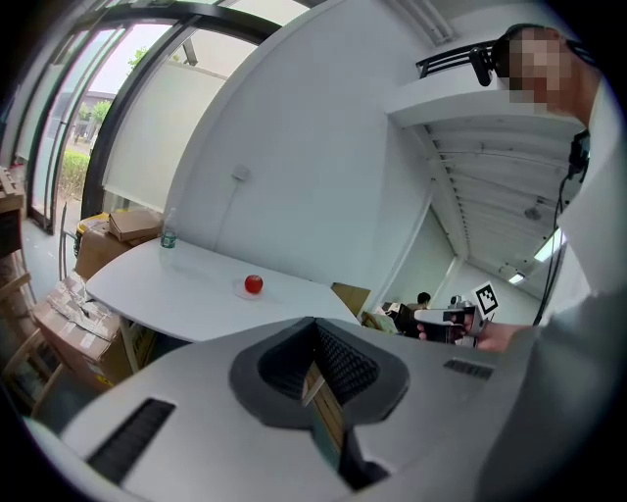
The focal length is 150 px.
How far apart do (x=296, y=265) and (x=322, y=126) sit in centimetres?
101.5

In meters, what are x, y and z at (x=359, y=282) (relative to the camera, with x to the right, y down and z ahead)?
(0.478, 0.347, 1.510)

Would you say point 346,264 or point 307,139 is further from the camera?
point 346,264

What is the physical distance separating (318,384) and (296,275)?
2.535 feet

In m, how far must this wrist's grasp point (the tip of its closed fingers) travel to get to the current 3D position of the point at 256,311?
0.50

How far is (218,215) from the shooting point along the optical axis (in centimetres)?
77.5

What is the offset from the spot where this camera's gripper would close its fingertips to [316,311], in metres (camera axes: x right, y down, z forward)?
(0.007, 0.249, 0.589)

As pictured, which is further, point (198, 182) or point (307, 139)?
point (307, 139)

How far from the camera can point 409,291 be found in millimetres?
2587

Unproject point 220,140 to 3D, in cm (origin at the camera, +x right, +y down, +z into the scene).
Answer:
(-52.0, -61.4, 63.4)

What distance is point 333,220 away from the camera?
112.2cm

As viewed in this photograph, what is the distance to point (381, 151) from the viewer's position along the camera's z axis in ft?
3.59

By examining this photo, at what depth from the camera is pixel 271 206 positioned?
0.90 metres

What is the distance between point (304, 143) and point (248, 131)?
35.3 centimetres

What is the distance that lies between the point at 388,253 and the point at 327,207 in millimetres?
977

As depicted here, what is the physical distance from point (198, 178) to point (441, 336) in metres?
1.16

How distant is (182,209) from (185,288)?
53.4 cm

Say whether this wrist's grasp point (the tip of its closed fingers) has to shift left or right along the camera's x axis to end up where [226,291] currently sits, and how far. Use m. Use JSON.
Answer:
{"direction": "left", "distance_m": 0.355}

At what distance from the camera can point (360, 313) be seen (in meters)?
1.69

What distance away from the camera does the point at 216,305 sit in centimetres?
43.7

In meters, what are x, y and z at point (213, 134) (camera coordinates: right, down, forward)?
(-0.559, -0.641, 0.599)

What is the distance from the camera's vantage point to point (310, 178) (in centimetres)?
93.7

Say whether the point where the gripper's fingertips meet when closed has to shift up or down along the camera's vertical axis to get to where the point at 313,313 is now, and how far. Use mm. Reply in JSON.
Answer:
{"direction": "down", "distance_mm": 248}

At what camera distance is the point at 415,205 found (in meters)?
1.56

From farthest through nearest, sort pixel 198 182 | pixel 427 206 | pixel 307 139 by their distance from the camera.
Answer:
pixel 427 206 → pixel 307 139 → pixel 198 182

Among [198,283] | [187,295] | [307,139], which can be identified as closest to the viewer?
[187,295]
